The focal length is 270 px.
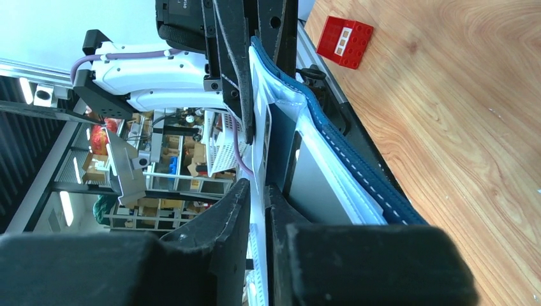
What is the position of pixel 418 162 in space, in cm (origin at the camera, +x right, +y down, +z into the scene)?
(16.4, 1.2, 29.5)

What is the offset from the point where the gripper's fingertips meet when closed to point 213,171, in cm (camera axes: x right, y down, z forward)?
(-19.4, 5.5, 86.0)

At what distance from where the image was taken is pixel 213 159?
1.018 m

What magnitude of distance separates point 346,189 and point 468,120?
0.234m

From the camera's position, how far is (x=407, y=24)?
336mm

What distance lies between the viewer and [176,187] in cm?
434.5

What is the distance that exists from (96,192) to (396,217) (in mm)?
4943

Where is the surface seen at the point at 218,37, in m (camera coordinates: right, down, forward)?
(-0.036, -0.084, 0.202)

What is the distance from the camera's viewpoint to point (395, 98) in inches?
13.36

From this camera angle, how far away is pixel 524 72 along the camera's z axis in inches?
8.44

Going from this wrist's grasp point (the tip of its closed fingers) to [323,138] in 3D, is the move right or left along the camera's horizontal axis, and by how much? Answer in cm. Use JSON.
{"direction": "right", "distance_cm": 2.6}

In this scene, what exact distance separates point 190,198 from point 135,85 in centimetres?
417.4

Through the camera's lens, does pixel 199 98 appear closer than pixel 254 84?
No

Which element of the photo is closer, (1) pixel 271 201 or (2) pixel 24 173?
(1) pixel 271 201

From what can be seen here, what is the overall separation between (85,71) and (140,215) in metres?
5.211

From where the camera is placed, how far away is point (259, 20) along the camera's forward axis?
18.2cm

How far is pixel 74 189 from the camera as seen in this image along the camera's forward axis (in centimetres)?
409.6

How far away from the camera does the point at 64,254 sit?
32 millimetres

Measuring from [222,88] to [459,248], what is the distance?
0.830 feet

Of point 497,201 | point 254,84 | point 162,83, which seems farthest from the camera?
point 162,83

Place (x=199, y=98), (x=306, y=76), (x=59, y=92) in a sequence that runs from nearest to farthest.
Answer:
(x=199, y=98) < (x=306, y=76) < (x=59, y=92)

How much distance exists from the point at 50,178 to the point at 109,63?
4.688m

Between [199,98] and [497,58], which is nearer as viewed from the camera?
[497,58]

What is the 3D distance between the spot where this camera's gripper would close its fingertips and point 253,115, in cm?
4.2

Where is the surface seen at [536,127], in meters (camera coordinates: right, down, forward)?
(0.201, -0.018, 0.203)

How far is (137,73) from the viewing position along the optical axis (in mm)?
366

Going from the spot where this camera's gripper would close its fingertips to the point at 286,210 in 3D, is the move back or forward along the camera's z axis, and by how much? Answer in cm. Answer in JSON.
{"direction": "back", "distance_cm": 5.3}
